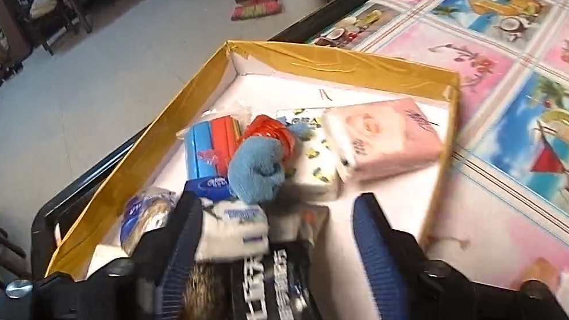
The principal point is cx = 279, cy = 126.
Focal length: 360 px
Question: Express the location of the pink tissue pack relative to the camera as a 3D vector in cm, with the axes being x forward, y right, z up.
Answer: (23.0, 7.5, -1.5)

